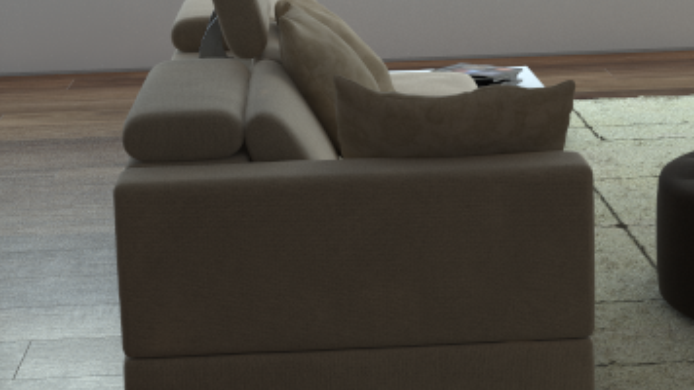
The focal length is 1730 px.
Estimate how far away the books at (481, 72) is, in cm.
687.3
